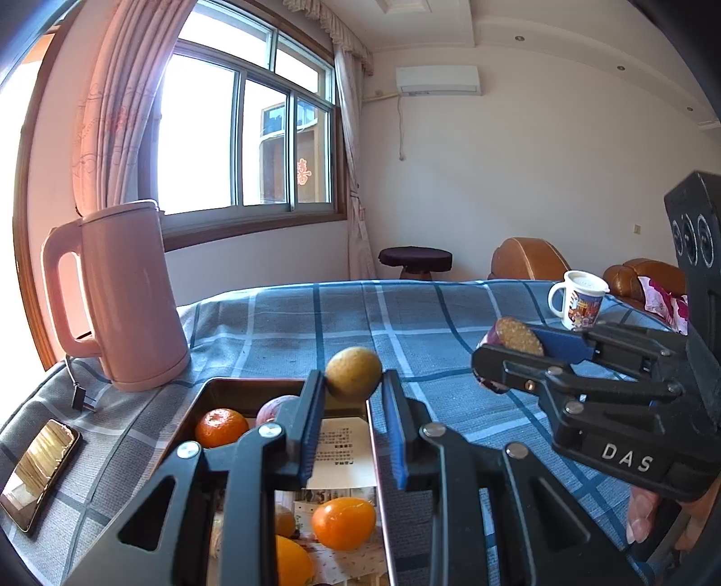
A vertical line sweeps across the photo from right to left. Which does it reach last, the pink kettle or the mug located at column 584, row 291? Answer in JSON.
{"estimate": "the pink kettle"}
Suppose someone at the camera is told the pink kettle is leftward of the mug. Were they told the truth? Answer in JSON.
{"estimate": "yes"}
